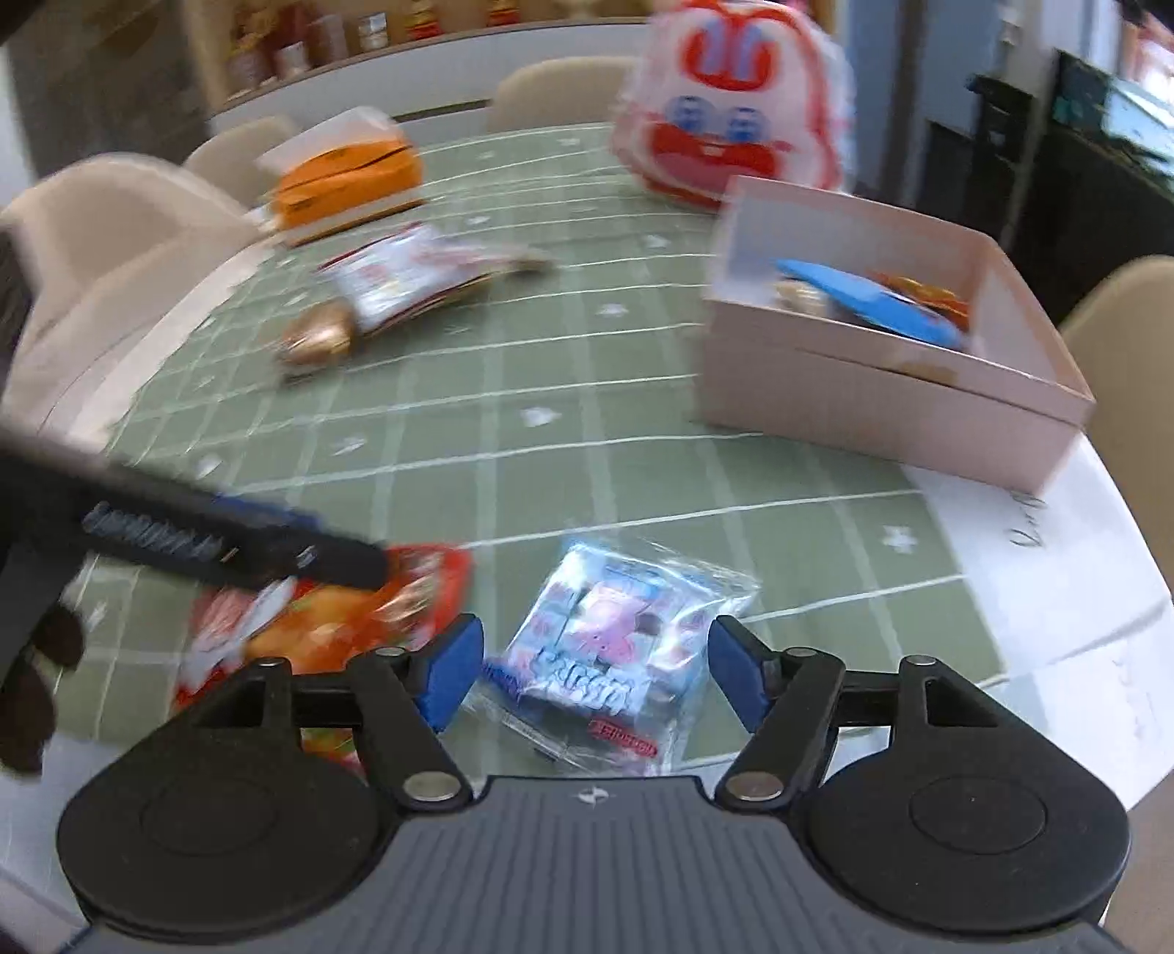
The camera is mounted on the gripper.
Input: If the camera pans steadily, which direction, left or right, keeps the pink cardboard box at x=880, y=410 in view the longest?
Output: right
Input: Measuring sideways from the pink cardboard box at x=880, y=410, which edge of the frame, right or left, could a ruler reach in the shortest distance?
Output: right
